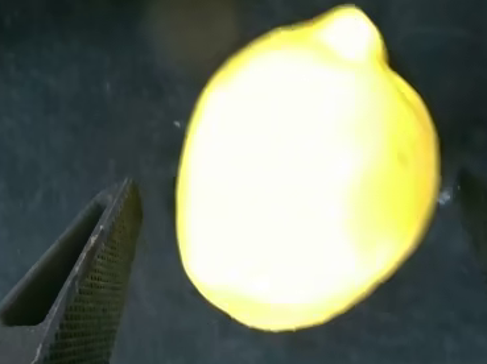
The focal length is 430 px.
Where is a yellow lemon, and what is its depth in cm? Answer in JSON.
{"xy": [306, 178], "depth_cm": 9.3}
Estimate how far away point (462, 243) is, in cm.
15.5
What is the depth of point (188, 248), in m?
0.109
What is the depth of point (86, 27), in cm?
13.2
